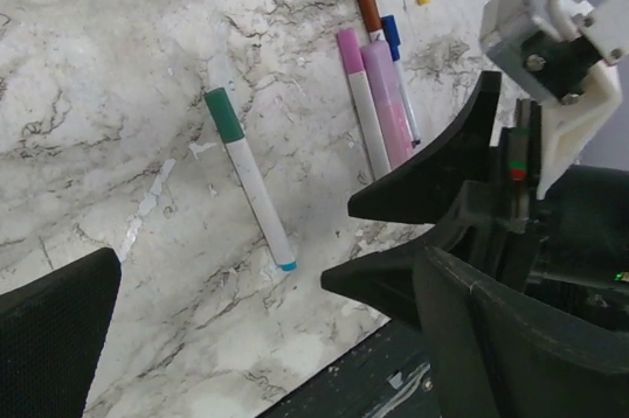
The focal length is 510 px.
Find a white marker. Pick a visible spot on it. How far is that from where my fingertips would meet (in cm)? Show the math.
Where the fingertips would meet: at (265, 257), depth: about 14.9 cm
White marker: at (218, 100), depth: about 28.3 cm
Ahead = object depth - fingertip depth = 28.3 - 14.9 = 13.4 cm
Right of the fingertips: about -3.3 cm
Down from the fingertips: about -7.1 cm
Straight-line distance = sqrt(ahead^2 + right^2 + down^2) = sqrt(13.4^2 + (-3.3)^2 + (-7.1)^2) = 15.5 cm
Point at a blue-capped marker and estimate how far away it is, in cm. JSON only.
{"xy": [389, 29], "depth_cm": 37.9}
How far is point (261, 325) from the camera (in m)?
0.323
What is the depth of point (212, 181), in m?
0.292
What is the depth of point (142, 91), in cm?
25.9
